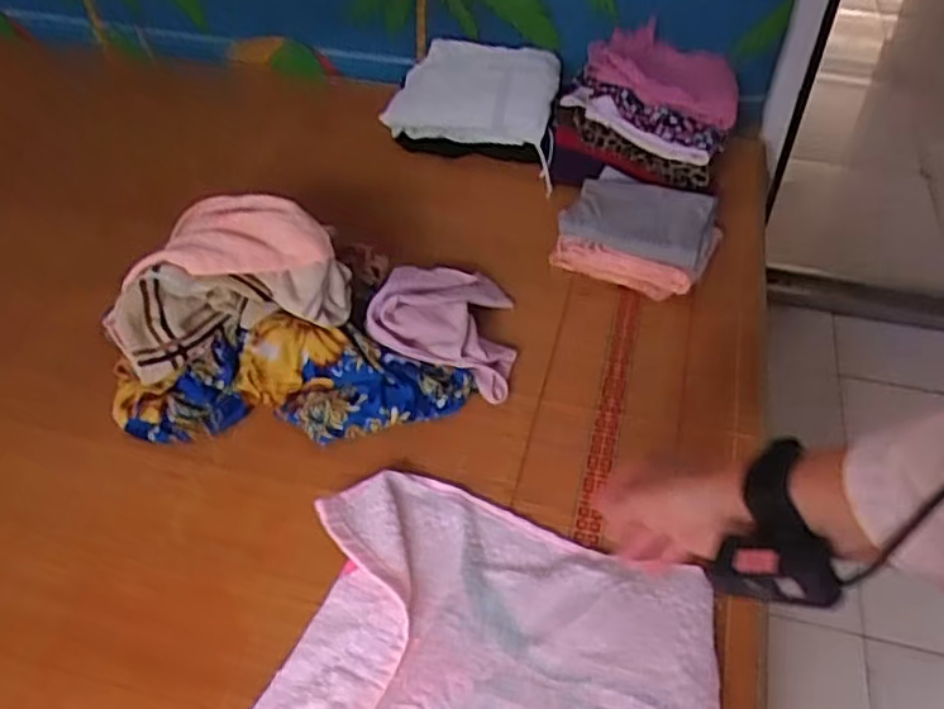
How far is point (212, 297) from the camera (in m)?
0.856
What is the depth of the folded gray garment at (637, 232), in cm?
107.7
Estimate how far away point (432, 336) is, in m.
0.945
